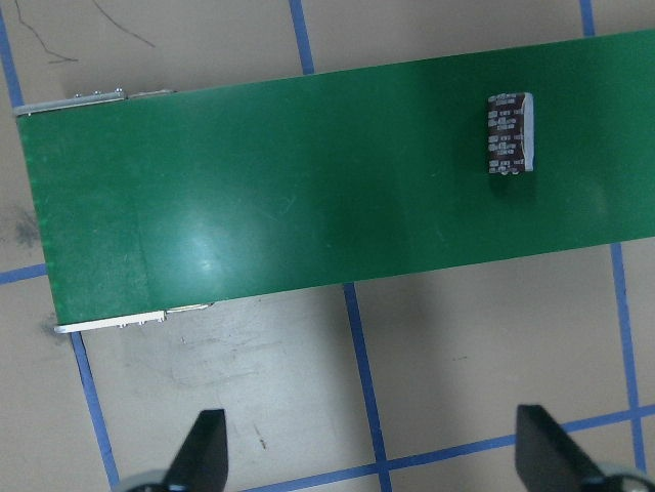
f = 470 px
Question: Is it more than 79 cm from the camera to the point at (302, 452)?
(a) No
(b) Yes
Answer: (a) No

